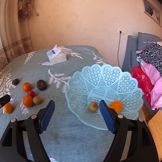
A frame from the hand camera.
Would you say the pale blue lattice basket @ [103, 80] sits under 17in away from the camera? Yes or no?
yes
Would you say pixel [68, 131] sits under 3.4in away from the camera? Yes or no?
no
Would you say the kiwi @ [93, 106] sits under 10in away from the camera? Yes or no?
yes
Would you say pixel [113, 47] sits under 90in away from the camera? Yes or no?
yes
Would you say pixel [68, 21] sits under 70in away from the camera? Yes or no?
yes
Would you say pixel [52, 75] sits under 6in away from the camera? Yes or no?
no
